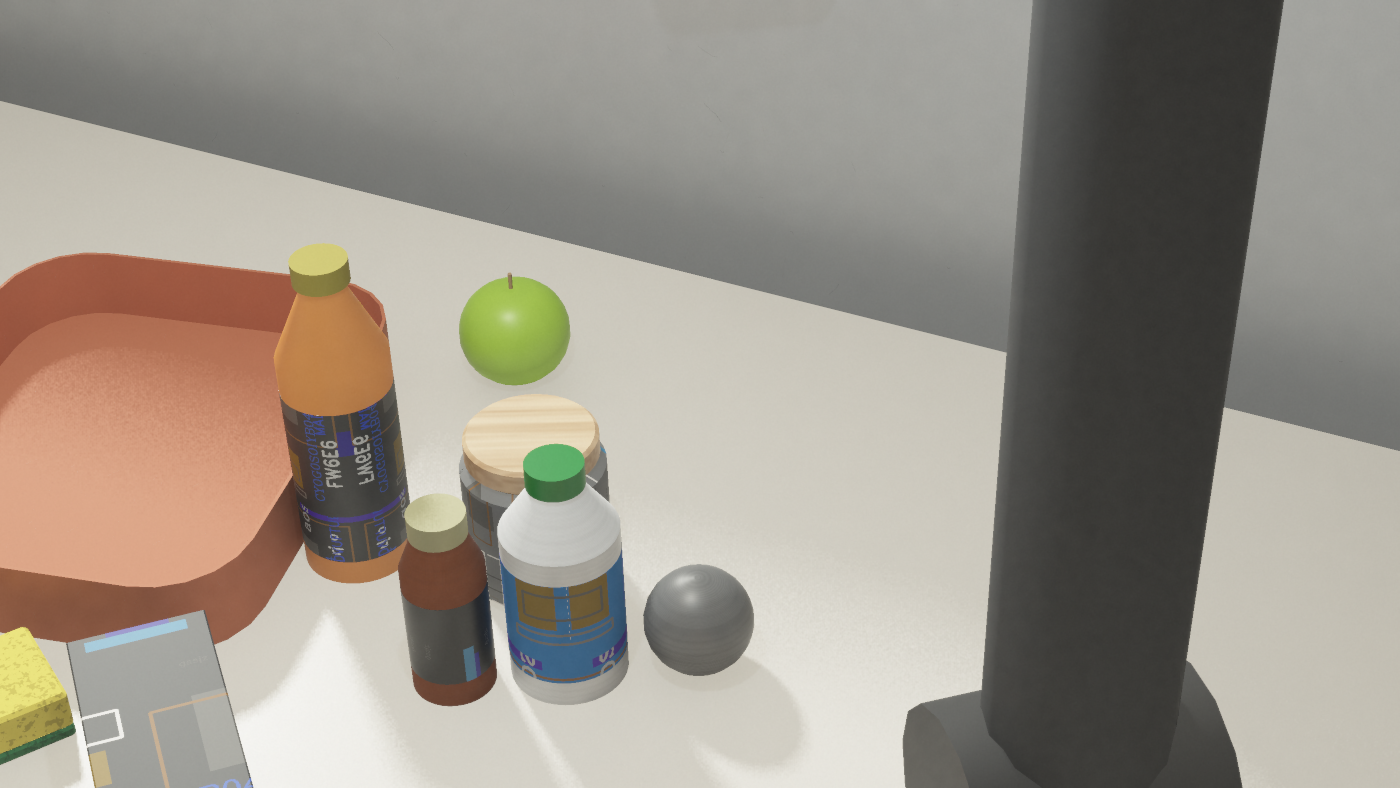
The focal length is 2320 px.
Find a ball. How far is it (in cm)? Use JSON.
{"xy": [698, 620], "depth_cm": 115.6}
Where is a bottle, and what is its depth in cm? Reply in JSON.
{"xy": [341, 423], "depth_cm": 119.5}
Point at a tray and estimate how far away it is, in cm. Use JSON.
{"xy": [143, 444], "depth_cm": 136.0}
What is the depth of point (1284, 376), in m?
1.415
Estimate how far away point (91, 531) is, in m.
1.296
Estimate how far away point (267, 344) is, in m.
1.440
